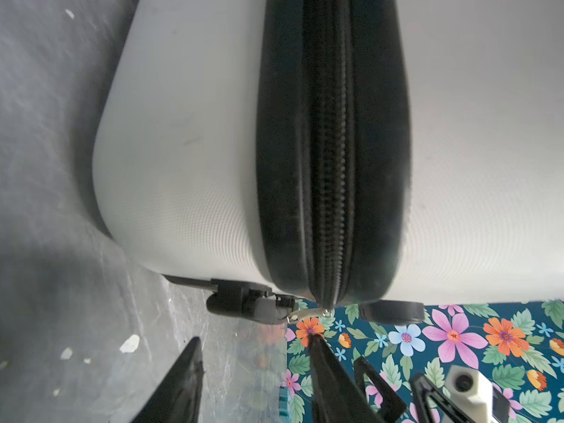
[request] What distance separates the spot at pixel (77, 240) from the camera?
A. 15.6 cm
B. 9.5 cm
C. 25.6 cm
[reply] B.
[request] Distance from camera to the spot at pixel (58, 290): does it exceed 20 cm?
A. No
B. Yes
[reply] A.
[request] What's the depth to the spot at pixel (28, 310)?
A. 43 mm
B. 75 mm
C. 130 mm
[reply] B.
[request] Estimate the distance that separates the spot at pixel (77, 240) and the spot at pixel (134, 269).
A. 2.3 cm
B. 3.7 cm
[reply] B.
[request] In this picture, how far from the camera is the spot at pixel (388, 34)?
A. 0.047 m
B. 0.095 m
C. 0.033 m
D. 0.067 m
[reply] D.
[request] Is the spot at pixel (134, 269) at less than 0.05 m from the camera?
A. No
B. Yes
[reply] A.
